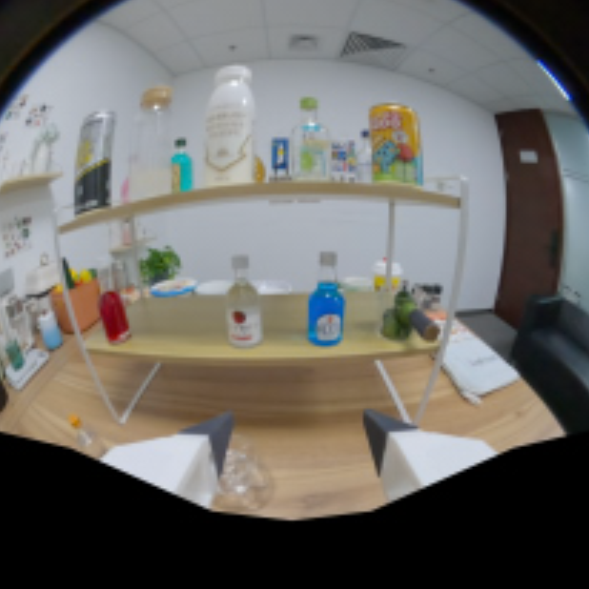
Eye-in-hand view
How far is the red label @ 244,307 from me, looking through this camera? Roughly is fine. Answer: 25 centimeters
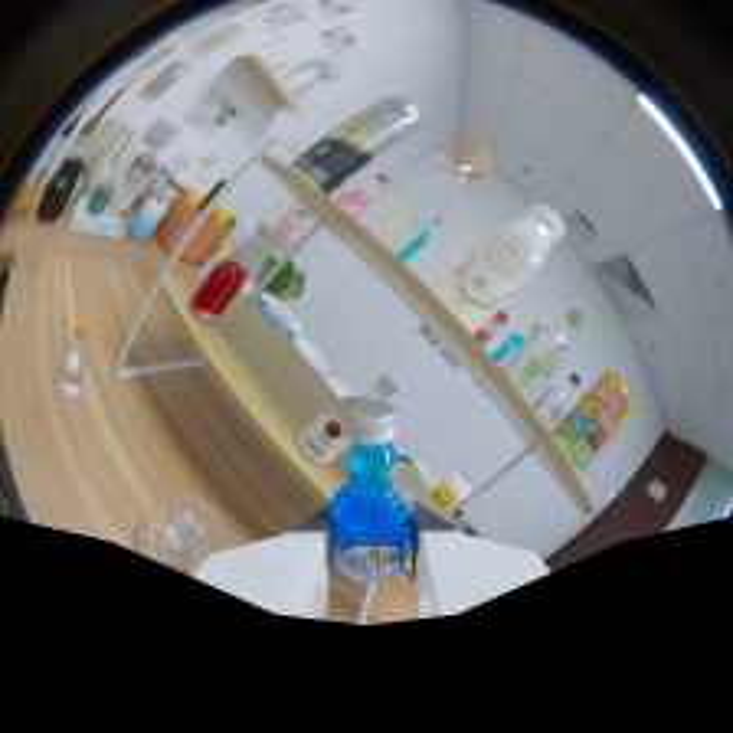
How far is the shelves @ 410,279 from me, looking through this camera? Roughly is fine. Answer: 19 centimeters
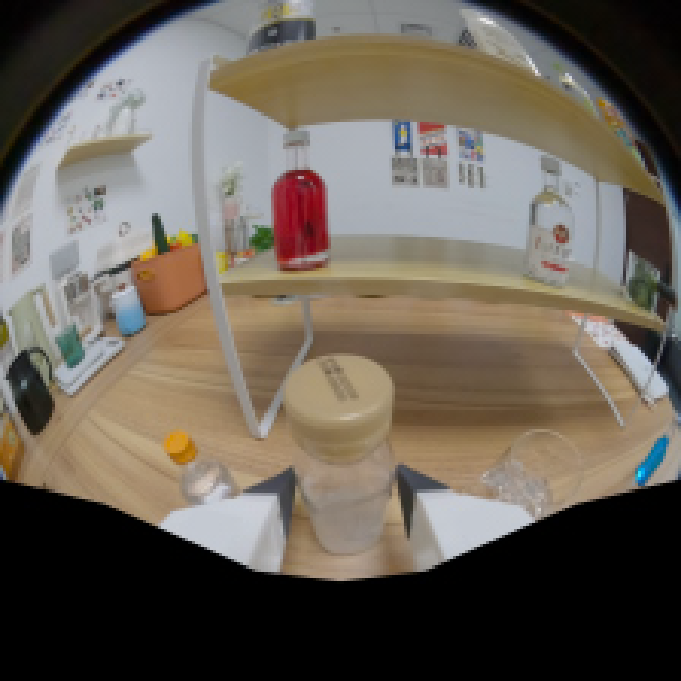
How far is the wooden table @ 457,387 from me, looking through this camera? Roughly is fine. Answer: 30 centimeters
